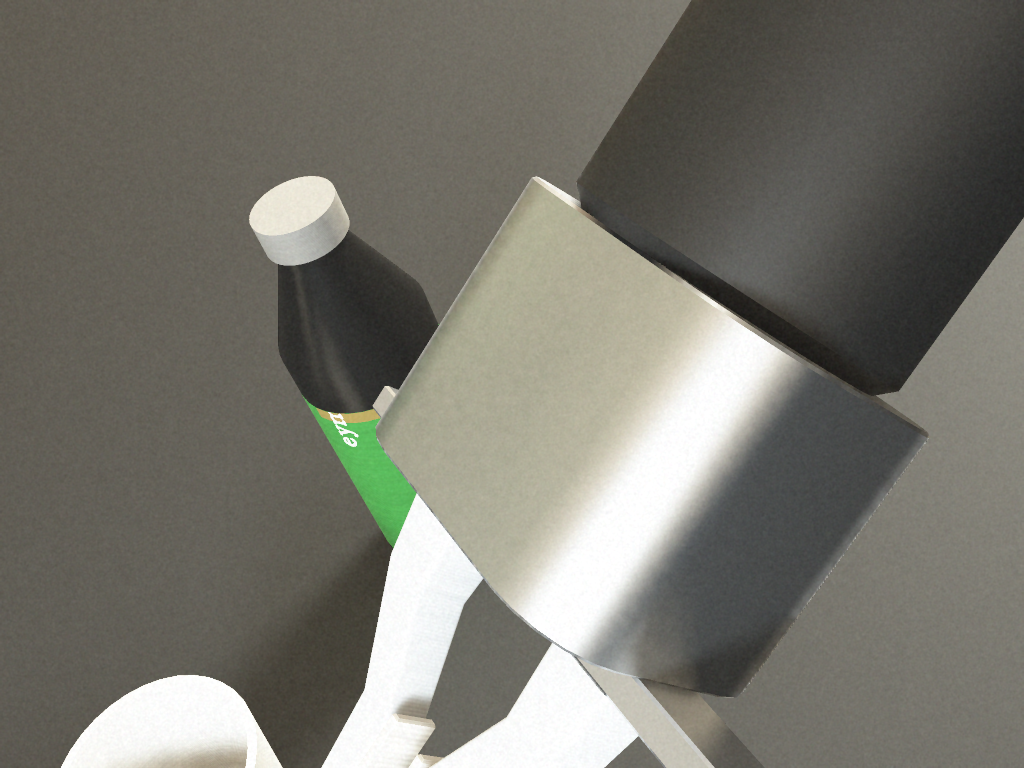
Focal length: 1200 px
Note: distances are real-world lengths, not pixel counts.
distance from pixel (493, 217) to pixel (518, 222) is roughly 18.1 inches
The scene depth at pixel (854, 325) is 6.8 inches.
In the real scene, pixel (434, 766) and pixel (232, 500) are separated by 14.6 inches, point to point.
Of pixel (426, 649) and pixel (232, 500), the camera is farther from pixel (232, 500).
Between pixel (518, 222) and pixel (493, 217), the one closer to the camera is pixel (518, 222).
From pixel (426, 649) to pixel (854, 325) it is 4.1 inches.
